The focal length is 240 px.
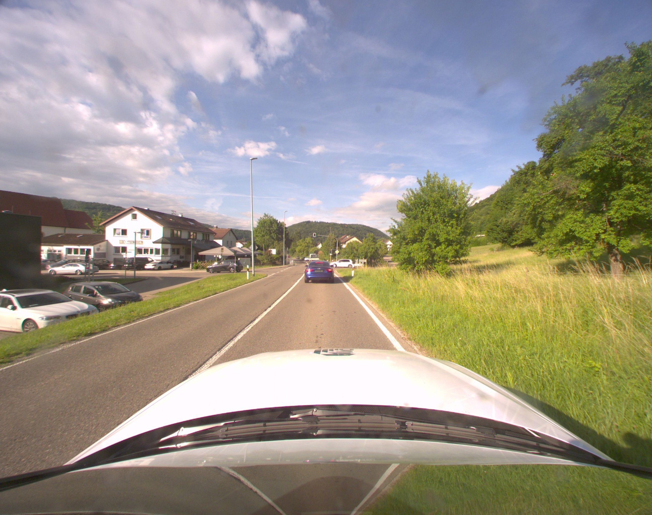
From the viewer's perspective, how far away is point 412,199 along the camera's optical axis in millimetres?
16360

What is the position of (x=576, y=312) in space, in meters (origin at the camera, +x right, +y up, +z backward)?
(5.47, -1.25, -5.42)

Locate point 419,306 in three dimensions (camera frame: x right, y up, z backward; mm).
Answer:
(2316, -1289, -6366)

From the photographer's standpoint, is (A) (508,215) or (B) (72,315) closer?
(B) (72,315)

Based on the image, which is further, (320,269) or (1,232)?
(1,232)

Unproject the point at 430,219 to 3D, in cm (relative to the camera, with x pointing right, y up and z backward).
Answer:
(633, 230, -1549)

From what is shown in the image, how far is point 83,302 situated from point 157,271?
28.6 m

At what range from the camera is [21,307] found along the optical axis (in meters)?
9.03

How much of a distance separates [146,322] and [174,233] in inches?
1879

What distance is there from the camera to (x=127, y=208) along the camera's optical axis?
40.7 m

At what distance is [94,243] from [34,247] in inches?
1110

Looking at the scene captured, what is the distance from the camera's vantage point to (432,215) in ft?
50.4

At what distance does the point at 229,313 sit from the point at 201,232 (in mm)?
51860

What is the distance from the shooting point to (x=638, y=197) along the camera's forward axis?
27.7ft

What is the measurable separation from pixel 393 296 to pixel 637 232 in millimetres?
10113

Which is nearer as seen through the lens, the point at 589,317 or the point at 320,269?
the point at 589,317

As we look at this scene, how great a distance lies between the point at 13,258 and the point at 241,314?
22.0 meters

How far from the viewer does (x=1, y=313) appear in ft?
29.7

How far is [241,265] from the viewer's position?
3027 cm

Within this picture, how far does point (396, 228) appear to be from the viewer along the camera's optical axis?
15.5 meters

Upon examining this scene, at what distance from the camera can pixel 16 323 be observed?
29.3 feet

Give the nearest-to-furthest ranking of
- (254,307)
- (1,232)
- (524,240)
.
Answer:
(254,307), (1,232), (524,240)

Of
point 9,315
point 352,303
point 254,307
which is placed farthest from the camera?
point 9,315
